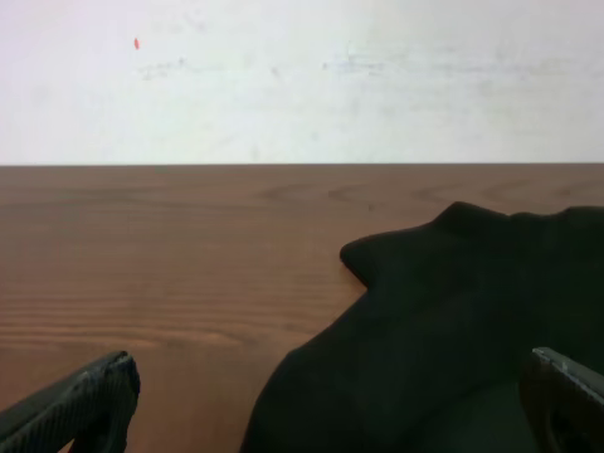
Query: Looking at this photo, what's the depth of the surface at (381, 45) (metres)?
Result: around 0.532 metres
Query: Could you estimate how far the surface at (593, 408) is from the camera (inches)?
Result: around 2.6 inches
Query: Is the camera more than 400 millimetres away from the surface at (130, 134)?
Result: yes
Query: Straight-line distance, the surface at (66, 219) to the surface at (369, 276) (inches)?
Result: around 14.1 inches
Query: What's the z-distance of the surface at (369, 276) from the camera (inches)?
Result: around 15.0 inches
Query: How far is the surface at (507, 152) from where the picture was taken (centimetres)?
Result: around 60.3 centimetres
